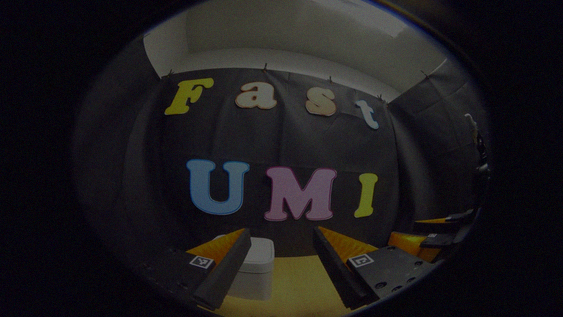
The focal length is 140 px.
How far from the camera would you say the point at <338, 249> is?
3.4 inches
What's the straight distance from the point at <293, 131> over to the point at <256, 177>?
12.8 inches
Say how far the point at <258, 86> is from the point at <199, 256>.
35.8 inches
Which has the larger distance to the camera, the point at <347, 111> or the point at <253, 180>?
the point at <347, 111>
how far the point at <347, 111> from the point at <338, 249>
36.4 inches
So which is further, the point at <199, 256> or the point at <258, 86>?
the point at <258, 86>
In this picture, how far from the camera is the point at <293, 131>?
28.0 inches
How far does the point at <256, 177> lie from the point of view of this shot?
26.2 inches
